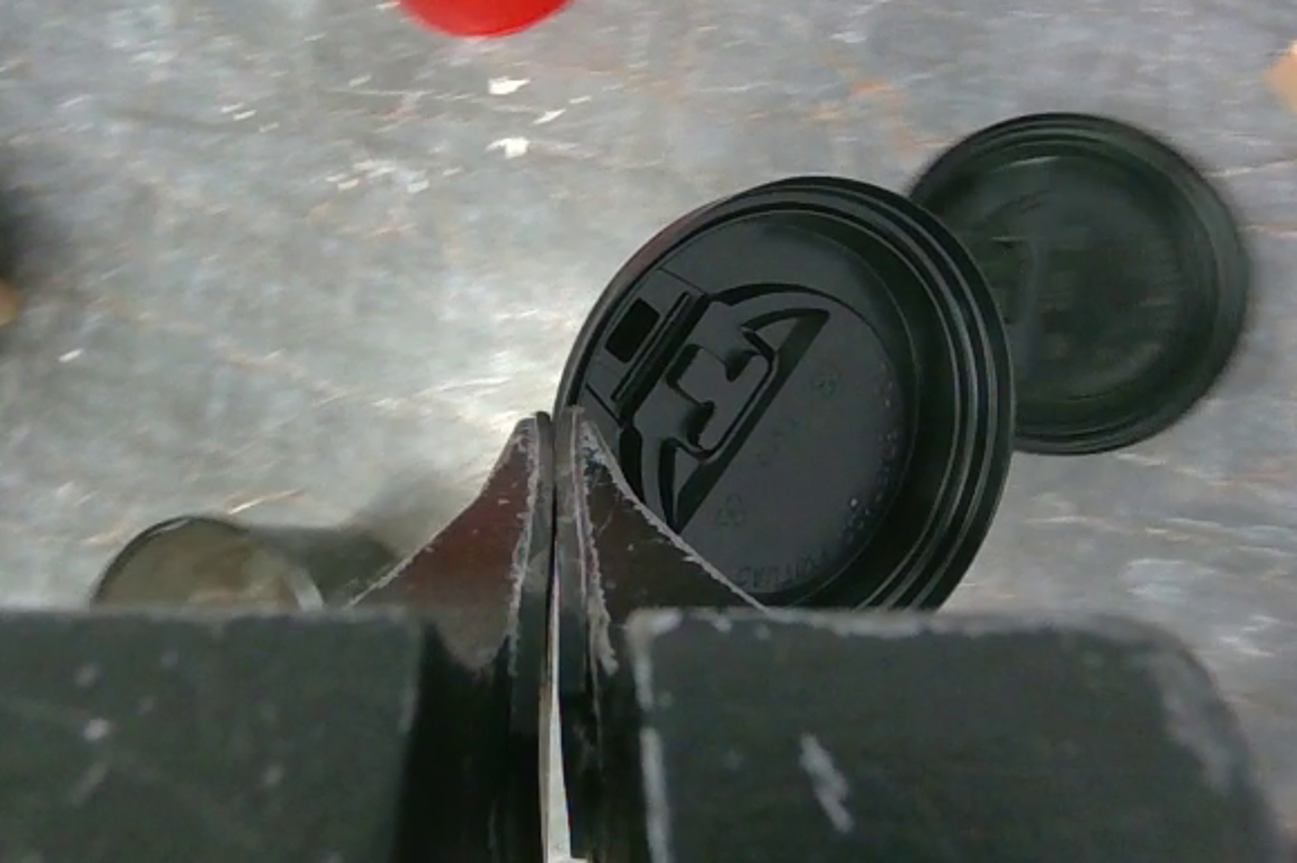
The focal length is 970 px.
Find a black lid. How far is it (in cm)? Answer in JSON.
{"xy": [1096, 226], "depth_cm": 26.1}
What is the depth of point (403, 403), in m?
0.375
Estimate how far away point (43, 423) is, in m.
0.426
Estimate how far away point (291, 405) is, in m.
0.390
